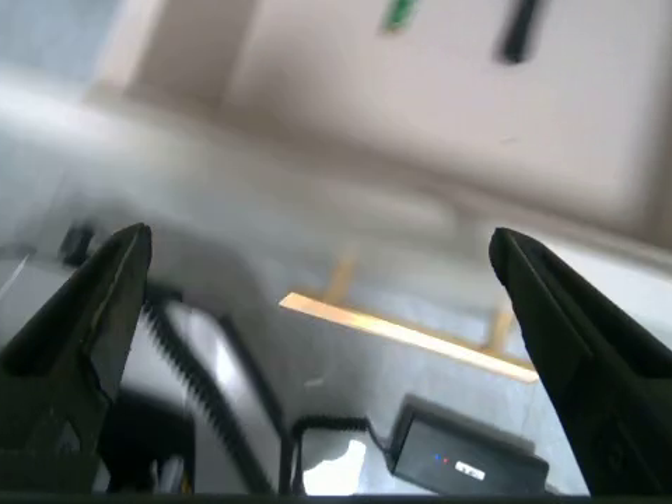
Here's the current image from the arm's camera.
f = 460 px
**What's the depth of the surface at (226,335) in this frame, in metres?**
0.478 metres

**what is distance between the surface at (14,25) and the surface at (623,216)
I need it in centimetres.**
94.2 centimetres

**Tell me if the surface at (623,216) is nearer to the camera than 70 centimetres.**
yes

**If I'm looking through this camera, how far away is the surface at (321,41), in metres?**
0.351 metres

